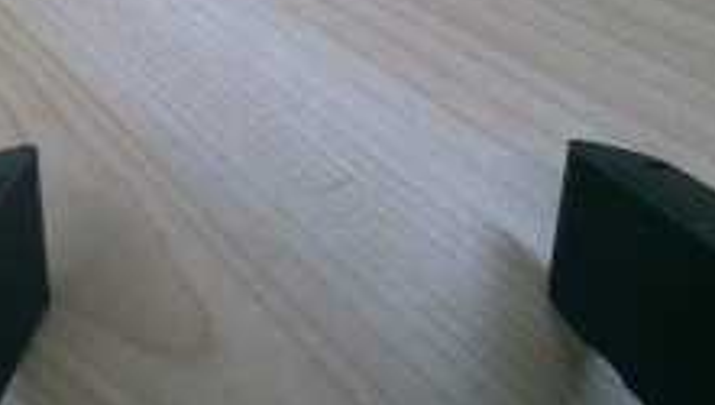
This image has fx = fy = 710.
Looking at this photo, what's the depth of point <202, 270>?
4.1in
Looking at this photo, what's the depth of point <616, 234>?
3.4in
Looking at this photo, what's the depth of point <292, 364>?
4.0in
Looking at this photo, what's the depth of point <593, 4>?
5.5in
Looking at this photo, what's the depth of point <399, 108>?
4.8in
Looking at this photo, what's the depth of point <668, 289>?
3.2in
